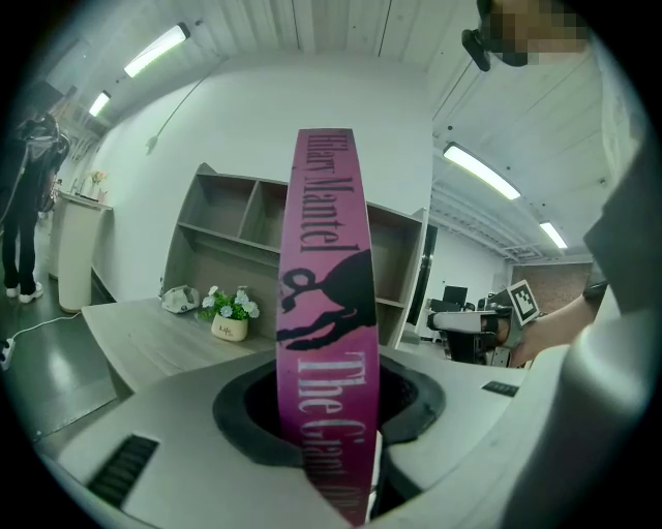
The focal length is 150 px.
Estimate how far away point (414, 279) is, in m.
0.447
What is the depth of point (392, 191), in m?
0.602
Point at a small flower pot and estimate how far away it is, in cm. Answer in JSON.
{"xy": [230, 316], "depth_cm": 42.7}
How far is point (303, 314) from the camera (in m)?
0.069
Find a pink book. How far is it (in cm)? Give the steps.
Pixel: (322, 290)
Endpoints: (276, 328), (377, 325)
Apparent span = sqrt((377 - 276)^2 + (328 - 325)^2) = 101 px
Actual span: about 4.7 cm
Depth = focal length * actual span / apparent span = 150 * 4.7 / 101 = 7.0 cm
